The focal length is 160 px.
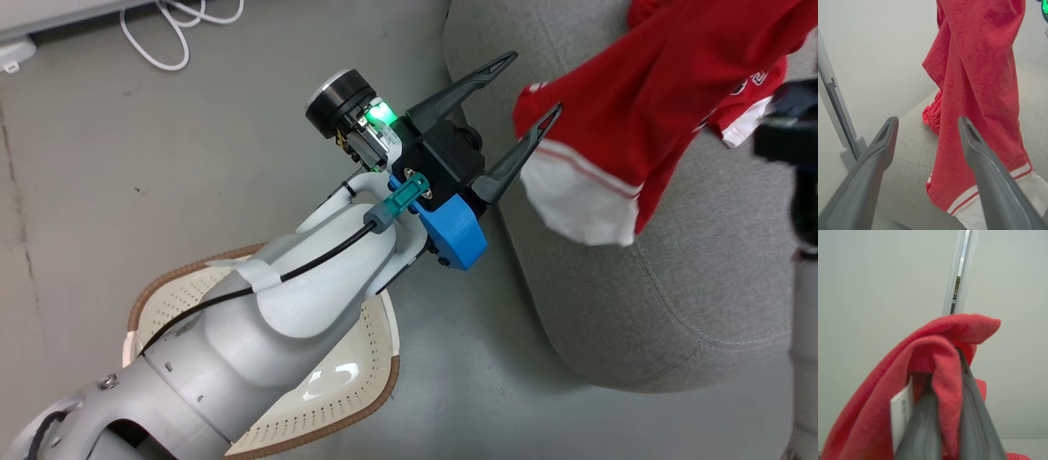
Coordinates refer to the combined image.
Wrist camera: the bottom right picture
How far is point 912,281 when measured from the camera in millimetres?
562

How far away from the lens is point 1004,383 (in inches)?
26.76

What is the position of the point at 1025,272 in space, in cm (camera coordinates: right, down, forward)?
(37.8, -29.6, 59.2)

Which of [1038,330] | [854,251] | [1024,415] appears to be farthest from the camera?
[1024,415]

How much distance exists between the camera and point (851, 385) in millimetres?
605

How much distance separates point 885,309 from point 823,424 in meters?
0.487

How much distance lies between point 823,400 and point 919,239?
66.2 cm

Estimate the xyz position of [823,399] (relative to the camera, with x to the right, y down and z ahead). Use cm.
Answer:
(-39.2, 19.7, 60.0)

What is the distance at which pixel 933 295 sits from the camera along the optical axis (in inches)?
22.81

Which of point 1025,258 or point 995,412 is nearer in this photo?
point 1025,258

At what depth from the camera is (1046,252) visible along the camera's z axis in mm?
580

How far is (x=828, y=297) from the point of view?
0.541 metres

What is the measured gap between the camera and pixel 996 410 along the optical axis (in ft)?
2.303

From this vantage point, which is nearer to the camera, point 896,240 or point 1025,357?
point 896,240

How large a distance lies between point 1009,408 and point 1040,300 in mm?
516

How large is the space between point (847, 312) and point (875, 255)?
0.689ft

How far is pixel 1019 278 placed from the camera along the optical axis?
1.947ft
